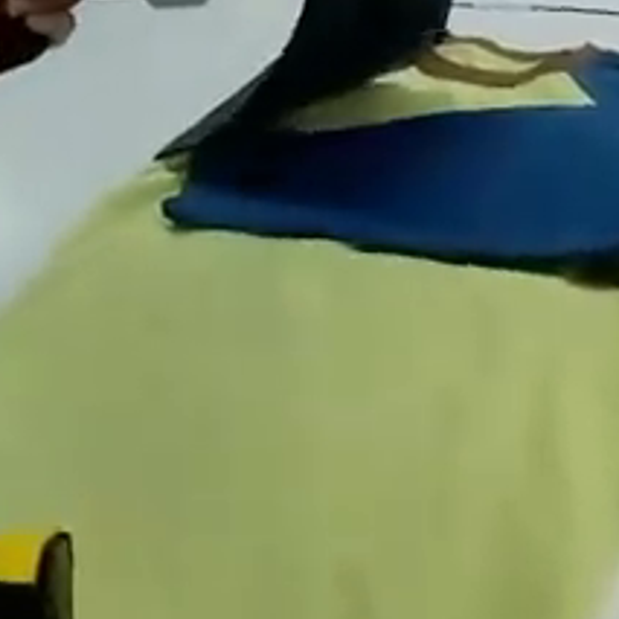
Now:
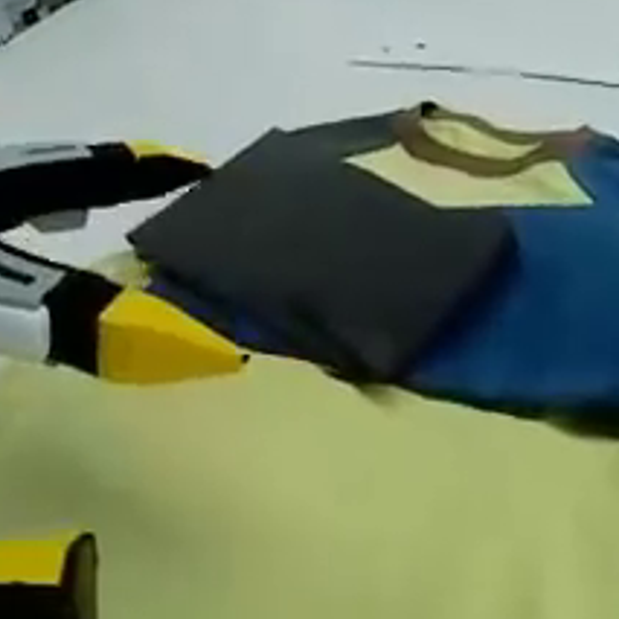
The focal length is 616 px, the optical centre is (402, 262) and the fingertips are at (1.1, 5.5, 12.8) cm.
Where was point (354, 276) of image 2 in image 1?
[373, 165]
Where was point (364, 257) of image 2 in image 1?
[383, 151]
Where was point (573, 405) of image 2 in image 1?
[585, 259]
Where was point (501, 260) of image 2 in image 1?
[512, 146]
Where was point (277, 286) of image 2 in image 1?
[301, 178]
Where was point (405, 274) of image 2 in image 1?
[421, 161]
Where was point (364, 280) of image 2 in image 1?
[383, 168]
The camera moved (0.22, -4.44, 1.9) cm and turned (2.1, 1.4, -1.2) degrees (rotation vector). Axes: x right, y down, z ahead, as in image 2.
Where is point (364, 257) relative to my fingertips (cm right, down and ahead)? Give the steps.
Match in image 1: (383, 151)
Lens distortion: small
With the camera's turn undone = (383, 151) rotated by (-2.1, -1.4, 1.2) degrees = (370, 174)
Parallax in y = 174 - 257 = -83 px
Pixels from centre = 174 - 262 = -88 px
Depth = (focal length · move down - pixels from centre · move ahead) / parallax = (616 · (-4.44) - (-88) · 1.9) / (-83) = (-2735.04 - (-167.2)) / (-83) = -2567.84 / (-83) = 30.9 cm
Right of the camera = (x - centre x) · depth / focal length = (364 - 402) · 30.9 / 616 = -1.9 cm
Down from the camera = (y - centre y) · depth / focal length = (257 - 262) · 30.9 / 616 = -0.3 cm
From the fingertips = (right, down, depth) - fingertips = (-1.9, -0.3, 30.9) - (1.1, 5.5, 12.8) = (-3.0, -5.8, 18.1) cm
Would the fingertips close on that exact spot? no
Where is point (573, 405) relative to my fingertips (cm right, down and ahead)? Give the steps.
Match in image 1: (585, 259)
Lens distortion: small
With the camera's turn undone = (585, 259) rotated by (-2.1, -1.4, 1.2) degrees = (569, 285)
Parallax in y = 285 - 405 = -120 px
Pixels from centre = 285 - 262 = 23 px
Depth = (focal length · move down - pixels from centre · move ahead) / parallax = (616 · (-4.44) - 23 · 1.9) / (-120) = (-2735.04 - 43.7) / (-120) = -2778.74 / (-120) = 23.2 cm
Right of the camera ≈ 6.7 cm
Down from the camera ≈ 5.7 cm
From the fingertips = (right, down, depth) - fingertips = (6.7, 5.7, 23.2) - (1.1, 5.5, 12.8) = (5.6, 0.2, 10.4) cm
Would the fingertips close on that exact spot? no
